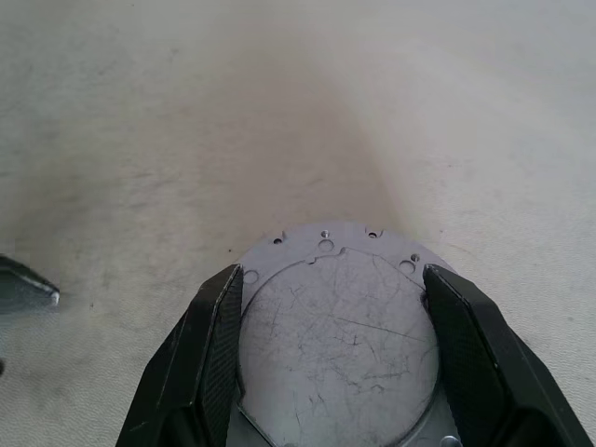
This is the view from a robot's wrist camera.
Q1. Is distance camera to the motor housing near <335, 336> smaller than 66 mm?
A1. no

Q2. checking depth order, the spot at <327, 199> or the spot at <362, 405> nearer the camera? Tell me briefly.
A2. Looks like the spot at <362, 405>.

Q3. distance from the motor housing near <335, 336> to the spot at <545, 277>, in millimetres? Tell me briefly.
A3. Just about 84 mm.

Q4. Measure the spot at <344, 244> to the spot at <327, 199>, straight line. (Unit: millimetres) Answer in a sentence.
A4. I get 43 mm.

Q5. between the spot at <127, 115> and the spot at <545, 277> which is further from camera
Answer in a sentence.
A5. I think the spot at <127, 115>.

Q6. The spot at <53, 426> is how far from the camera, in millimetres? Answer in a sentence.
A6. I'd say 99 mm.

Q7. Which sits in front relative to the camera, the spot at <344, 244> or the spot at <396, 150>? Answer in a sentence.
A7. The spot at <344, 244> is nearer the lens.

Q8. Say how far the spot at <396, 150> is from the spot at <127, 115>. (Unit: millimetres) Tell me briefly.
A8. ~132 mm

